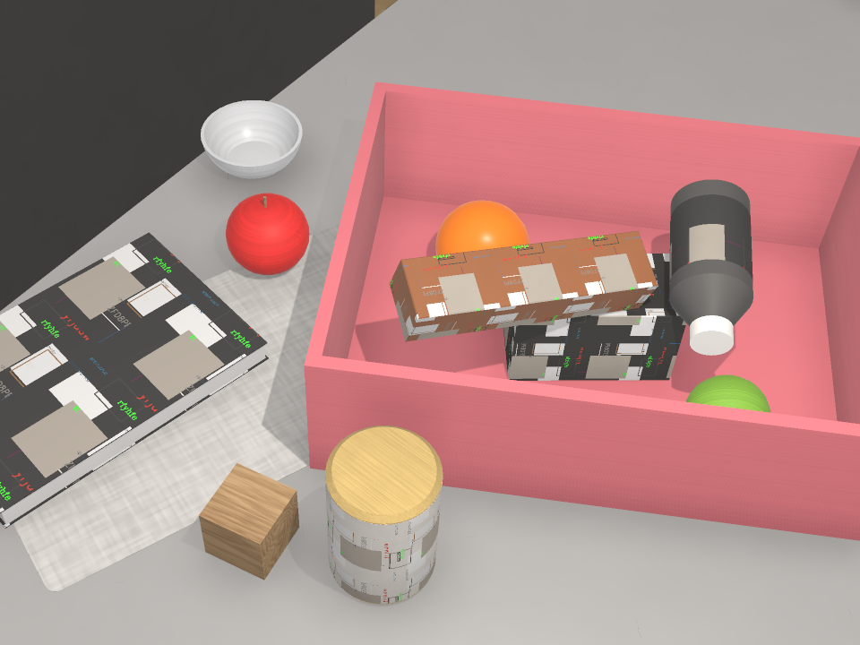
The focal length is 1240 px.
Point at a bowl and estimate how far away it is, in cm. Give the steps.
Location: (252, 138)
Opposite edges: (201, 139), (301, 139)
Apparent size = 301 - 201 = 100 px
Real size ≈ 8.8 cm
Distance = focal length × real size / apparent size = 1240 × 8.8 / 100 = 109.1 cm
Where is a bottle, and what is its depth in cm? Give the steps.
Location: (710, 262)
Opposite edges: (669, 267), (752, 267)
Apparent size = 752 - 669 = 83 px
Real size ≈ 5.7 cm
Distance = focal length × real size / apparent size = 1240 × 5.7 / 83 = 85.2 cm
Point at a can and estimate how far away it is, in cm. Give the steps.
Location: (382, 513)
Opposite edges: (327, 515), (439, 515)
Apparent size = 439 - 327 = 112 px
Real size ≈ 7.0 cm
Distance = focal length × real size / apparent size = 1240 × 7.0 / 112 = 77.5 cm
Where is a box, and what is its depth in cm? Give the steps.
Location: (520, 285)
Opposite edges: (394, 302), (650, 265)
Apparent size = √((650 - 394)² + (302 - 265)²) = 259 px
Real size ≈ 18.7 cm
Distance = focal length × real size / apparent size = 1240 × 18.7 / 259 = 89.5 cm
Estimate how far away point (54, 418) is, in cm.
90.1
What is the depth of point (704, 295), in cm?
86.6
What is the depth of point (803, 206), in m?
1.04
